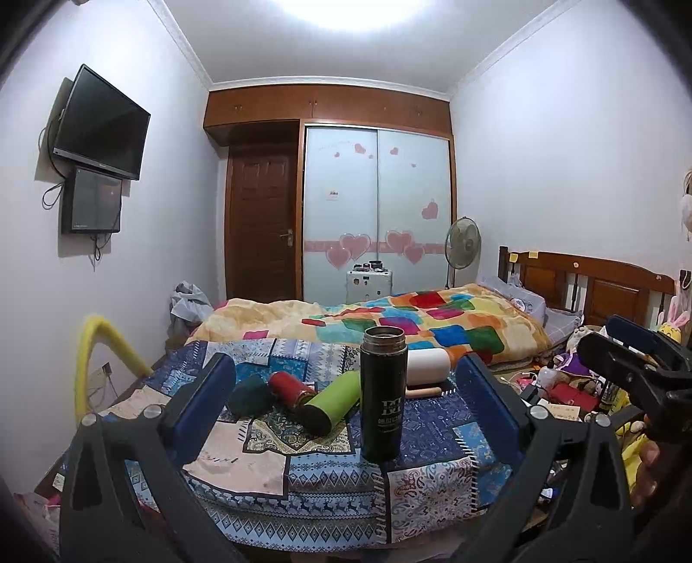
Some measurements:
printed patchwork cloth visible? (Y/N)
Y
